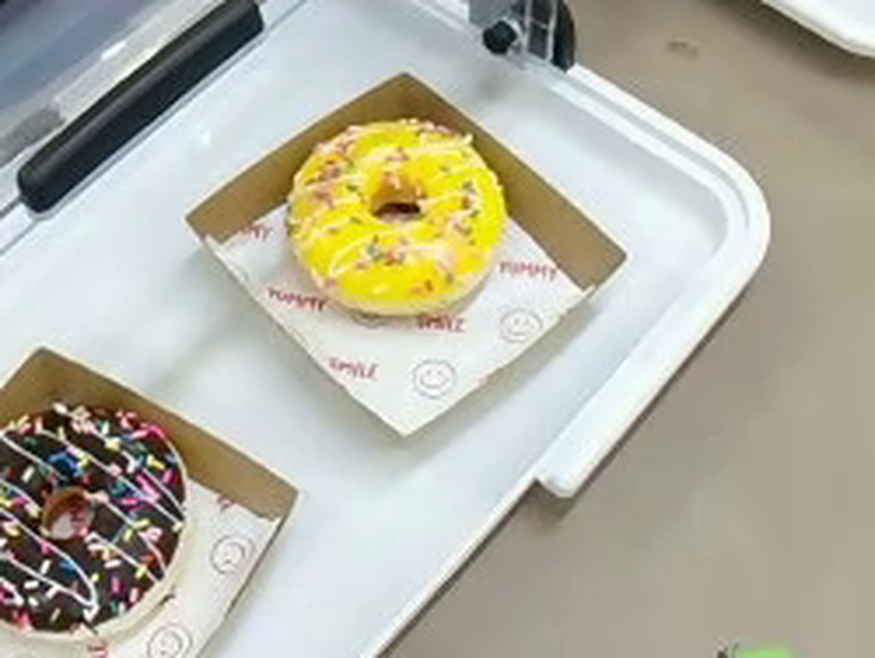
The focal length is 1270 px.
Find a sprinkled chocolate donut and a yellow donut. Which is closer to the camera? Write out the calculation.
Sprinkled chocolate donut: at (68, 495), depth ≈ 46.8 cm
Yellow donut: at (397, 204), depth ≈ 54.6 cm
Compare the depths: 46.8 < 54.6
Answer: sprinkled chocolate donut
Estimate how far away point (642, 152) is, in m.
0.563
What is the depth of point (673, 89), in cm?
60.7
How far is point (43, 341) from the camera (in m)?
0.544
